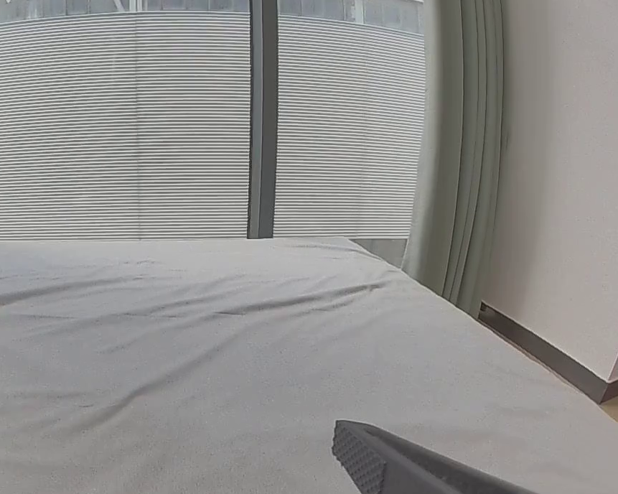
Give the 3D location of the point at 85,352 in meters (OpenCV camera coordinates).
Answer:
(-0.391, 0.201, 0.575)

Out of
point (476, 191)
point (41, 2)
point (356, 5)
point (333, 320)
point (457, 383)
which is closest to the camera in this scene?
point (457, 383)

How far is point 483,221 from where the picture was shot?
1.74m

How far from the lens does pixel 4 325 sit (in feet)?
1.91

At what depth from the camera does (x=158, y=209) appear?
4.885 ft

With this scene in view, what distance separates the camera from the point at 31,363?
503 mm

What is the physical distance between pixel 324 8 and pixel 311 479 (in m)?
1.62

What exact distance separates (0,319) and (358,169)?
145.5 centimetres

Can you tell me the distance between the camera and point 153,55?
1316 mm

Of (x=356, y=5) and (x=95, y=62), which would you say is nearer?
(x=95, y=62)

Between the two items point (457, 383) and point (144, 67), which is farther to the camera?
point (144, 67)

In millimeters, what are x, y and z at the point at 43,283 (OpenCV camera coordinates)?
(-691, 106, 811)

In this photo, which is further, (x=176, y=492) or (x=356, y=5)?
(x=356, y=5)

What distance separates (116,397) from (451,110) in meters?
1.64

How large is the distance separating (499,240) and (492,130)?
48.1cm

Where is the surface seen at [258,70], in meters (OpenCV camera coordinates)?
(-0.169, -0.712, 1.431)

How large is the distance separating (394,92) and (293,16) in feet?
1.78

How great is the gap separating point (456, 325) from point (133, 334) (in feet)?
2.40

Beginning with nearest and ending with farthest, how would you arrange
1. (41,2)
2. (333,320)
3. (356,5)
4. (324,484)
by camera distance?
(324,484) → (333,320) → (41,2) → (356,5)

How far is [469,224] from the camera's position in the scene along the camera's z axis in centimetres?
174.0

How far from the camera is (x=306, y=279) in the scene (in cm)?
111.5

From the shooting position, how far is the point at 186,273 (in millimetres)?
1052

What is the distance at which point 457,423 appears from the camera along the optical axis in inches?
21.83
